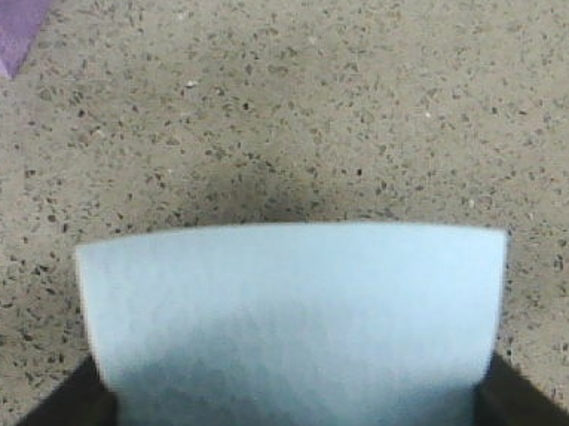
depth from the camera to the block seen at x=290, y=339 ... 0.10 m.
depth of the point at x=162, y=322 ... 0.10 m.
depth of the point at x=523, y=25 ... 0.28 m.
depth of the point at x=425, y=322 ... 0.10 m.
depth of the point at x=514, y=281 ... 0.26 m.
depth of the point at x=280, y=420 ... 0.10 m.
